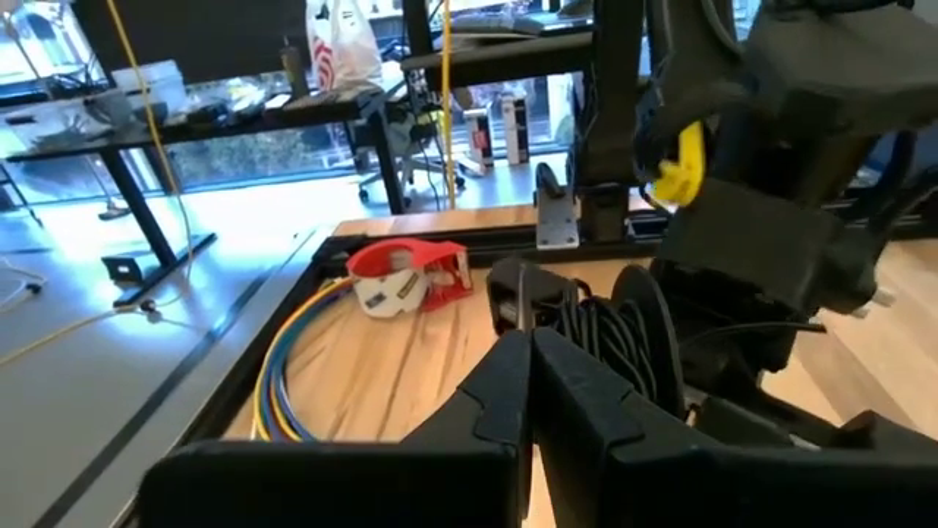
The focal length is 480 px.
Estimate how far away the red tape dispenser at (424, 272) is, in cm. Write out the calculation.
Actual span ≈ 12.4 cm
Opposite edges: (354, 284), (466, 265)
Apparent span = √((466 - 354)² + (284 - 265)²) = 114 px
Depth = focal length · actual span / apparent span = 480 · 12.4 / 114 = 52.2 cm
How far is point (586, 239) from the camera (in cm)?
57.1
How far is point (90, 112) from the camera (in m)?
2.101
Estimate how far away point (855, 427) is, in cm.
16.4
